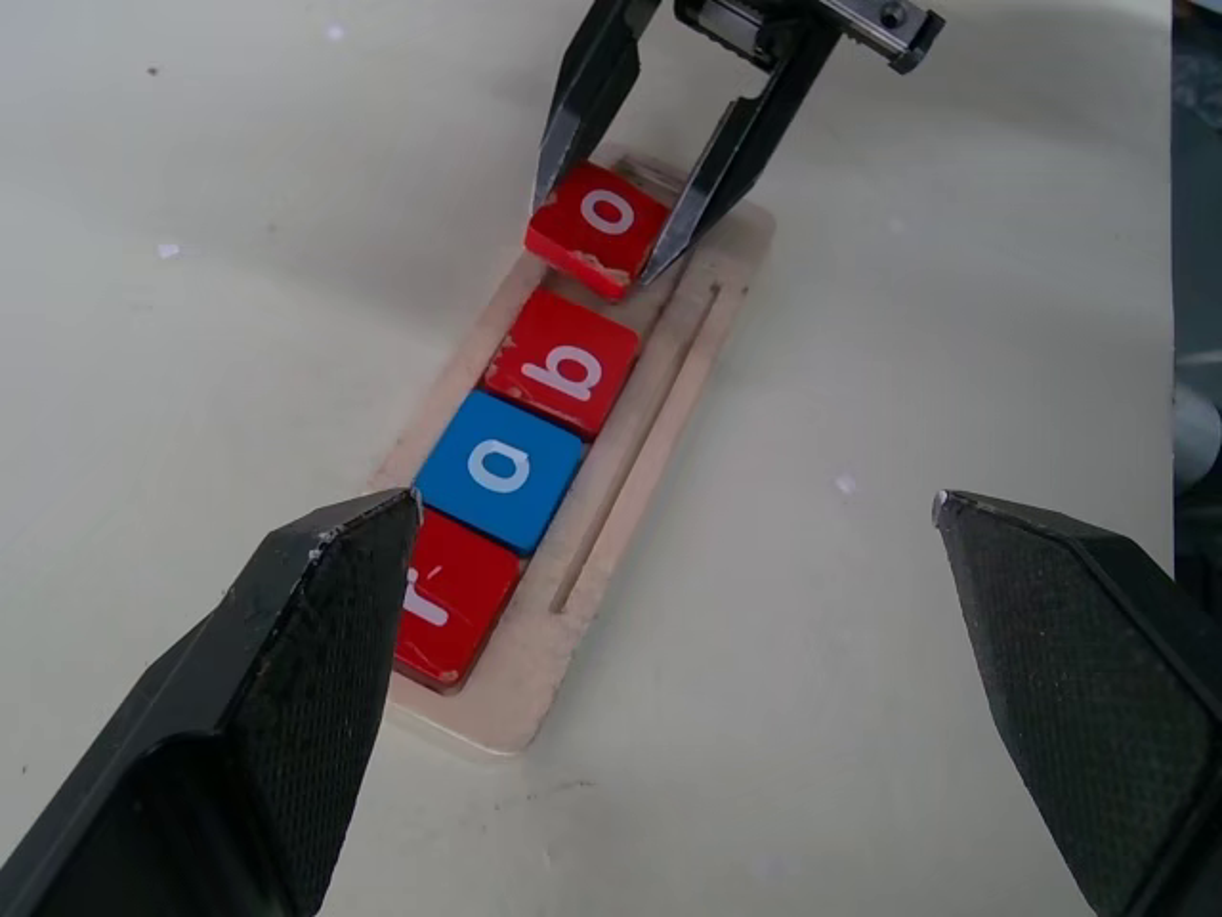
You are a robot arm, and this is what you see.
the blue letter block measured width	0.032 metres
